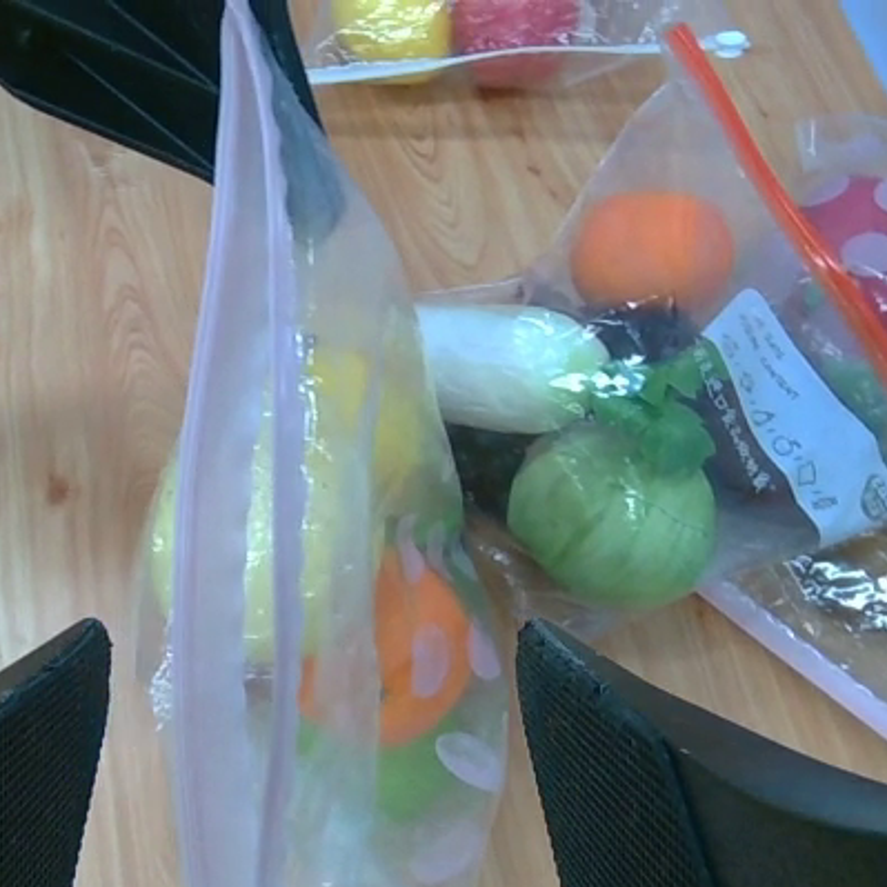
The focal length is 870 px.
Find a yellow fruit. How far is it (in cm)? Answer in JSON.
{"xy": [379, 32], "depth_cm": 51.5}
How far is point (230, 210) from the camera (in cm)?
15.1
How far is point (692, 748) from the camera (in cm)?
9.1
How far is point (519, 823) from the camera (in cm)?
41.7
